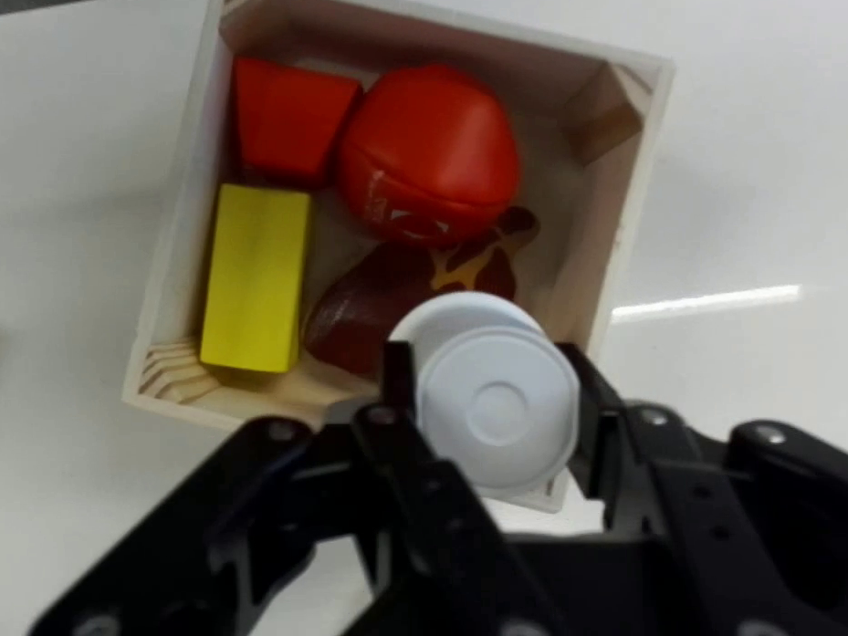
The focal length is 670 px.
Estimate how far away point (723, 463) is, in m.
0.12
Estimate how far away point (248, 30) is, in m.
0.21
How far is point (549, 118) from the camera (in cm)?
24.4
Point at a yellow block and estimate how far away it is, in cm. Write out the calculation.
Position in the image: (262, 214)
Edges: (247, 369), (268, 189)
Apparent size = √((268 − 247)² + (369 − 189)²) = 181 px
Physical size ≈ 6.0 cm
Depth = focal length × physical size / apparent size = 670 × 6.0 / 181 = 22.2 cm
